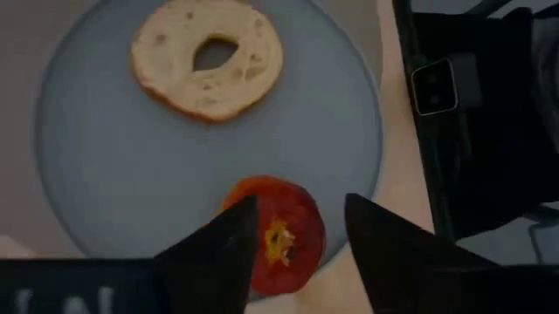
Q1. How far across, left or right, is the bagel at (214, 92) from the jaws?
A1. 6.0 cm to the left

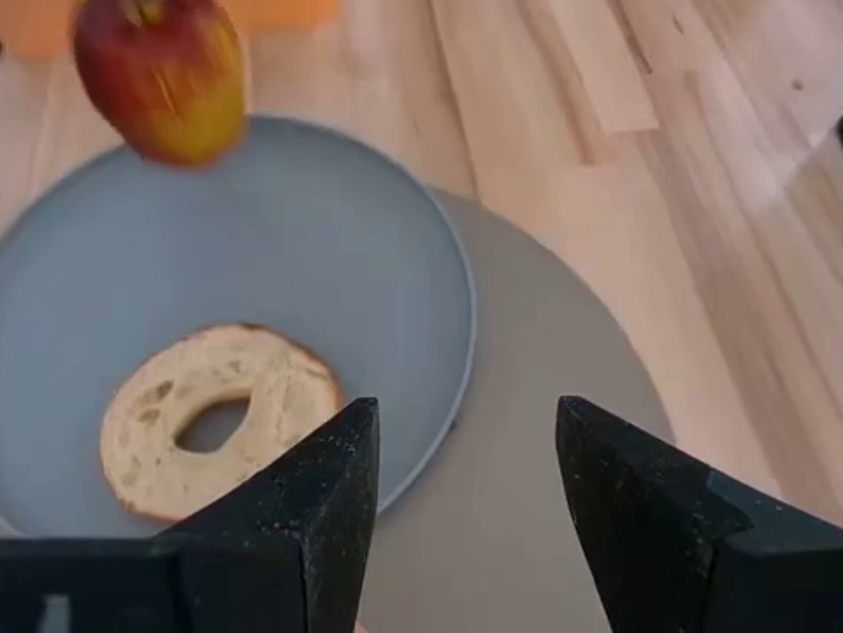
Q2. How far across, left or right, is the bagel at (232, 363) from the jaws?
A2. 10.0 cm to the left

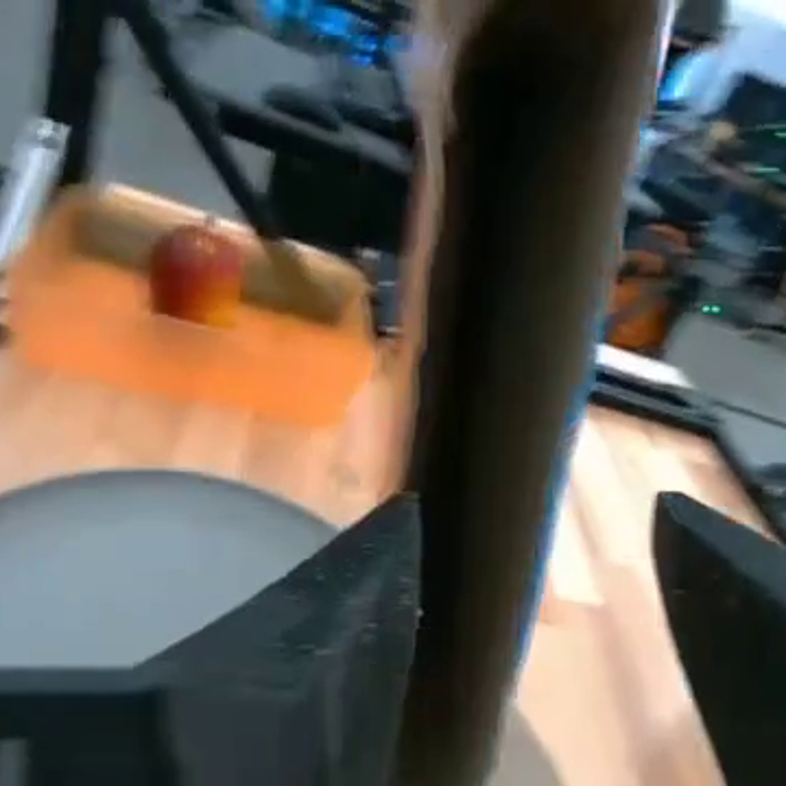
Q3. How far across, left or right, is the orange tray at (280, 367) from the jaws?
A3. 15.6 cm to the left

